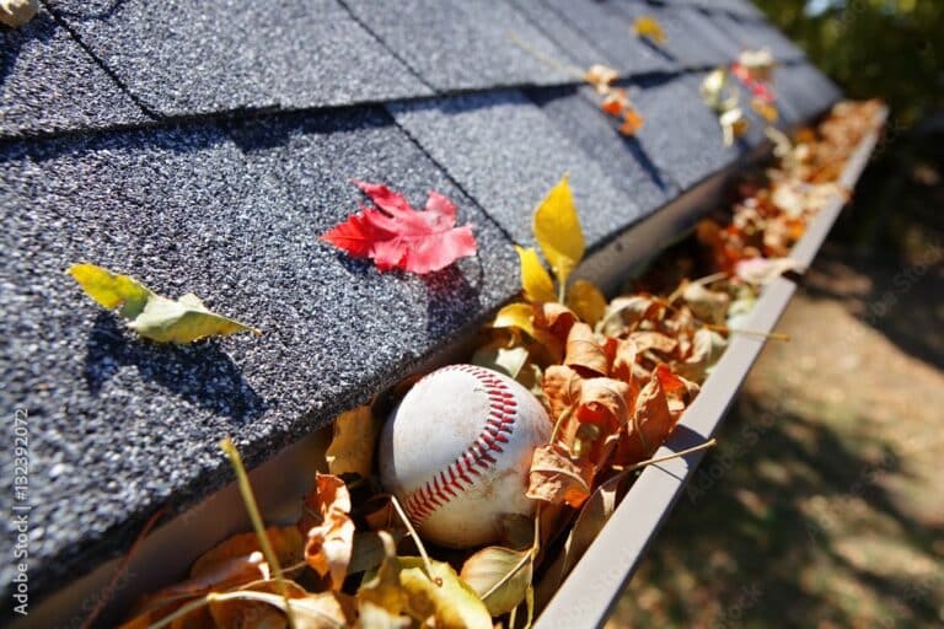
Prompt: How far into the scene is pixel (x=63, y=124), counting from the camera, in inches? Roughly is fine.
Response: Maybe 14in.

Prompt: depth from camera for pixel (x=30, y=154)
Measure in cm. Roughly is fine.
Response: It's roughly 35cm from the lens.

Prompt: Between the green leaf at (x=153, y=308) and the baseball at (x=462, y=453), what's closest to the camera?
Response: The green leaf.

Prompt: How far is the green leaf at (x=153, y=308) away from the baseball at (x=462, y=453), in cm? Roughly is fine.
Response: Close to 14cm.

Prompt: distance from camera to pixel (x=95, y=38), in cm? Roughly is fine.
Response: I'd say 41cm.

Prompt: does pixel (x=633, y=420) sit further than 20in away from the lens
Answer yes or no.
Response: no

